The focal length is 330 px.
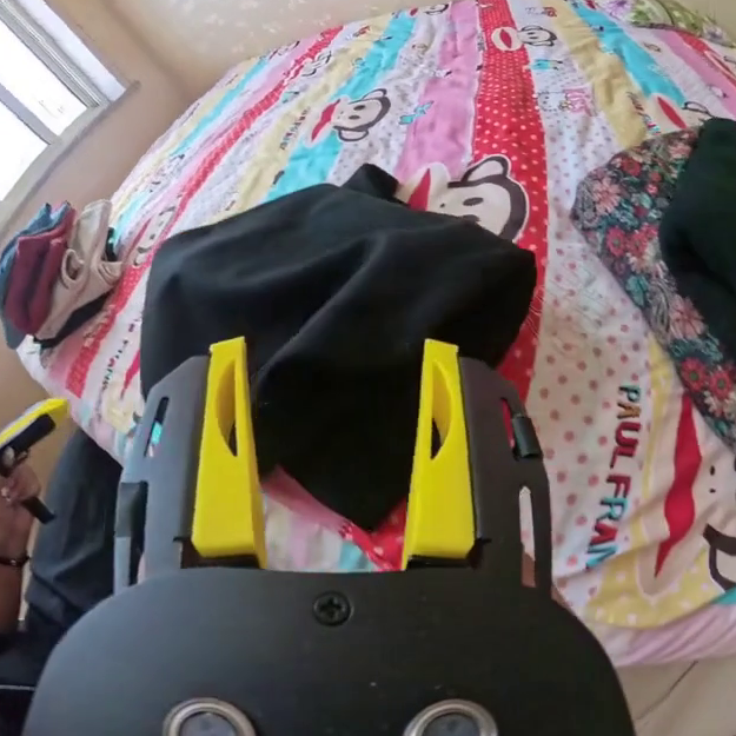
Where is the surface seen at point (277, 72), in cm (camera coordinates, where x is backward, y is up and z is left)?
(-100.4, 123.3, 34.6)

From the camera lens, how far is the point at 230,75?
1.278m

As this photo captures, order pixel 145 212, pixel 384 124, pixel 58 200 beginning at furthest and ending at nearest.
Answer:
pixel 58 200
pixel 145 212
pixel 384 124

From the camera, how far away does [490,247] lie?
26.2cm

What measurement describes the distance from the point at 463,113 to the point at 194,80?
2067mm

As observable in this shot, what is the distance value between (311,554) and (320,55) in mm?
1526

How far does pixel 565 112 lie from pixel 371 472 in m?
0.673

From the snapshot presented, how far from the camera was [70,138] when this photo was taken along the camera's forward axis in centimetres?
109.1

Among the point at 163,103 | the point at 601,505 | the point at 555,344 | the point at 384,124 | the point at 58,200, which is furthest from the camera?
the point at 163,103

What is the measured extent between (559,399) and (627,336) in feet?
0.367

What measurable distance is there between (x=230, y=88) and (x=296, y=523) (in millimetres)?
1808

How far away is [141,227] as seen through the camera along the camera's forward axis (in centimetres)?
76.2

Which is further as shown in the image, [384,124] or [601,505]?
[384,124]

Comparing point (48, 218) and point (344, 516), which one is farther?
point (48, 218)

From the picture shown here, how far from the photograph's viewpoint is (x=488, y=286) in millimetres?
257

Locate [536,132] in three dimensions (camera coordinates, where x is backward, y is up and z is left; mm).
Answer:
(-431, 384, -294)

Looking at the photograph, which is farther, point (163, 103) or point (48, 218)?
point (163, 103)

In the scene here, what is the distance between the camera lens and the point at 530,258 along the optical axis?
255mm

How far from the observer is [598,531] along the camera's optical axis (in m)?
0.228

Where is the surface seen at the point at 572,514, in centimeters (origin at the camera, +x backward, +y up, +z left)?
(-24.2, -12.5, -17.8)

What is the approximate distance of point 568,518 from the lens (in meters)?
0.242

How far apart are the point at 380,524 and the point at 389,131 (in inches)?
26.26

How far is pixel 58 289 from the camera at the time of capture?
56.9 centimetres
